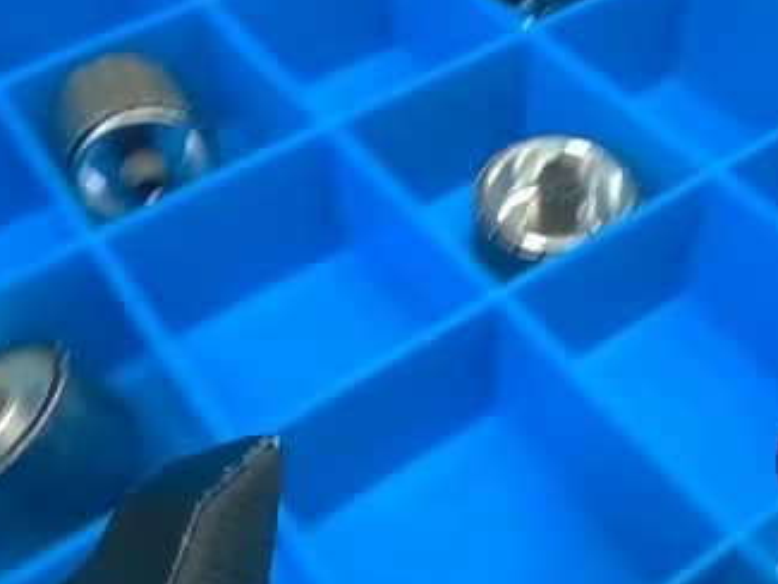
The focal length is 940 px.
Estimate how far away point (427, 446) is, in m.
0.18
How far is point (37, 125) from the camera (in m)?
0.21
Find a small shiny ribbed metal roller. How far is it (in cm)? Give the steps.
Location: (135, 140)
Opposite edges: (67, 159), (185, 100)
Size in the image = √((185 - 67)² + (159 - 100)²) = 132 px
True size ≈ 2.8 cm
Distance from the camera = focal length · true size / size in the image = 940 · 2.8 / 132 = 19.9 cm
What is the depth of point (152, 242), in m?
0.18
